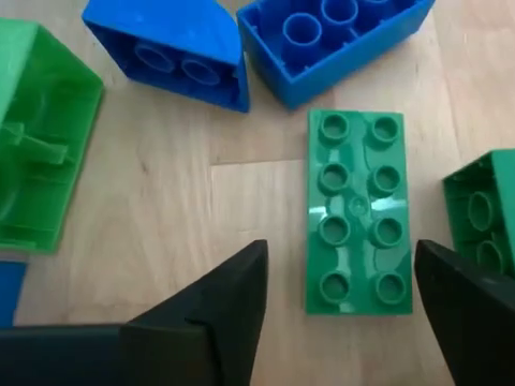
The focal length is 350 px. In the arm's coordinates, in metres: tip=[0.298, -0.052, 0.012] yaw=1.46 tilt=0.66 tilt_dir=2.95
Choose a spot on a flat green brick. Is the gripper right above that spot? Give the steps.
Flat green brick: pixel (355, 210)
Going straight down, the gripper lands at: (342, 256)
Error right in the picture ≈ 0.003 m
Error up in the picture ≈ 0.012 m
Picture right, in the arm's axes = (cos(yaw), sin(yaw)) = (cos(1.46), sin(1.46)) = (0.111, 0.994)
Picture up, in the arm's axes = (-sin(yaw), cos(yaw)) = (-0.994, 0.111)
Move = error right × picture right + error up × picture up = 0.003 × (0.111, 0.994) + 0.012 × (-0.994, 0.111) = (-0.012, 0.004) m
Goal = tip + move = (0.298, -0.052) + (-0.012, 0.004) = (0.286, -0.048) m
Length of the move = √((-0.012)² + 0.004²) = 0.013 m
Lined up (within 0.02 m)? 0.013 < 0.02, so yes
